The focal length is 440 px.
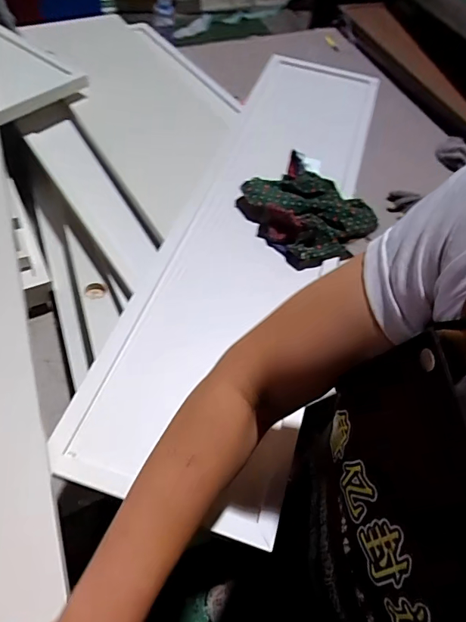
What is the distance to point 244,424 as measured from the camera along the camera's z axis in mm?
353

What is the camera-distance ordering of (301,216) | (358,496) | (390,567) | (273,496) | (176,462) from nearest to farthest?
(390,567) < (358,496) < (176,462) < (273,496) < (301,216)

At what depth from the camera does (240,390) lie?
1.161 ft

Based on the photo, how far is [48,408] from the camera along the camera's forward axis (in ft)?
2.129

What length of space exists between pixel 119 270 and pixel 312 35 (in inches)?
44.33

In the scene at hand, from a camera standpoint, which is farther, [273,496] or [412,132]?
[412,132]

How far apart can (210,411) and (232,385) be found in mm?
27

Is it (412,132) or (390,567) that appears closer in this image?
(390,567)

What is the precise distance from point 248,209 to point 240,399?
37.8cm

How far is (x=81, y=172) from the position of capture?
2.663ft

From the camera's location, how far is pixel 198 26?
246.7 centimetres

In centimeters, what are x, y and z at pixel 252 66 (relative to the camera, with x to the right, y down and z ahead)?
(5.9, -75.2, 135.2)

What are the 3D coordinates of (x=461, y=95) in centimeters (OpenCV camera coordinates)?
(60.1, -56.5, 115.2)

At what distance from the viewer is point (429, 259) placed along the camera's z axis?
277 mm

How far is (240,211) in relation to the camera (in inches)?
26.70

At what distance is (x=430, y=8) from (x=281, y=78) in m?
0.666

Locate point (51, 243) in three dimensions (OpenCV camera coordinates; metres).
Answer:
(-0.320, -0.120, 0.775)

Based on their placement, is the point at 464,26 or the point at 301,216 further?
the point at 464,26

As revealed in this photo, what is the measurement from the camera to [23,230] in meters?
0.688

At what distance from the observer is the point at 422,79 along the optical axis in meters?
1.198

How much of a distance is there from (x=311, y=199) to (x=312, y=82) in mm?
461

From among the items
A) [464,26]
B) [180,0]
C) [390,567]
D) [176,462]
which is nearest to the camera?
[390,567]

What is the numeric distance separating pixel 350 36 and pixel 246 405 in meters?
1.425
